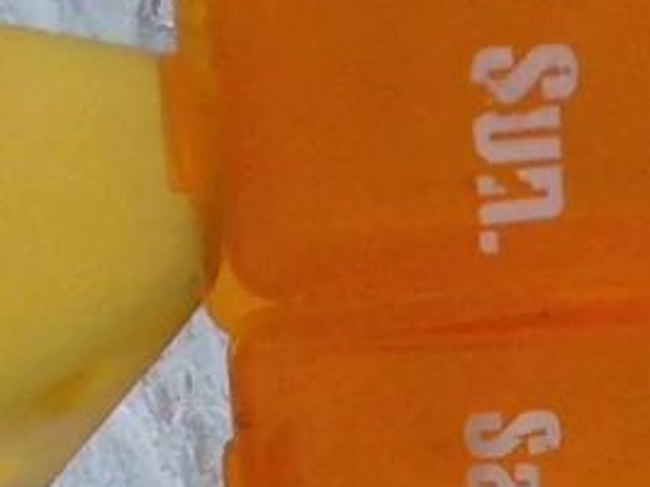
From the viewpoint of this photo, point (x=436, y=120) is 62 millimetres away.
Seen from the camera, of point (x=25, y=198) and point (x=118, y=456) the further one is point (x=118, y=456).
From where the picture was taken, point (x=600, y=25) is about 60 millimetres away.
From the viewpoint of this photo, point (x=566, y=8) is 60 millimetres away.
